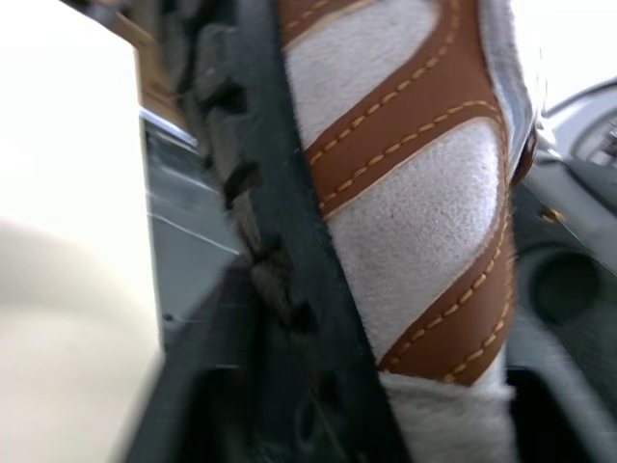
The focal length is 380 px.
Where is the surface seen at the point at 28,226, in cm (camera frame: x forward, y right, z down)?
(28.0, -21.0, -0.2)

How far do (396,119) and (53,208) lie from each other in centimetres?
33.1

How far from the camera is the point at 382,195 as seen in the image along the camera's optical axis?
6.0cm

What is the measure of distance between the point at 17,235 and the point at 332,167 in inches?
11.77

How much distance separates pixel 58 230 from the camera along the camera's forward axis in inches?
11.69

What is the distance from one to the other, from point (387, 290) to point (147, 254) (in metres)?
0.333

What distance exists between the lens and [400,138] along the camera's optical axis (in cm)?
6.1

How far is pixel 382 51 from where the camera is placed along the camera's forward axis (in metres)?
0.063

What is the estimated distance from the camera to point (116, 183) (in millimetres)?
381

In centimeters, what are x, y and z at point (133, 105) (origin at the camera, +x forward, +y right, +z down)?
(50.3, -23.5, -16.5)

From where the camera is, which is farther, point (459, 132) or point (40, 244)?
point (40, 244)

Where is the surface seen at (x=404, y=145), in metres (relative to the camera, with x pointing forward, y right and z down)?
(0.060, 0.015, -0.013)

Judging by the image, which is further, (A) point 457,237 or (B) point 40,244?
(B) point 40,244

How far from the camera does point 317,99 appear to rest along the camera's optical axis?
6.3cm

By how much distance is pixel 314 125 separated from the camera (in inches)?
2.46

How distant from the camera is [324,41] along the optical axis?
6.3 cm

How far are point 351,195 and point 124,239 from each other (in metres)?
0.329

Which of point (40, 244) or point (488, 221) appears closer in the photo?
point (488, 221)

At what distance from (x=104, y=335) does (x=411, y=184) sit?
0.275 meters

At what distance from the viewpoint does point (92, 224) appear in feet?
1.065
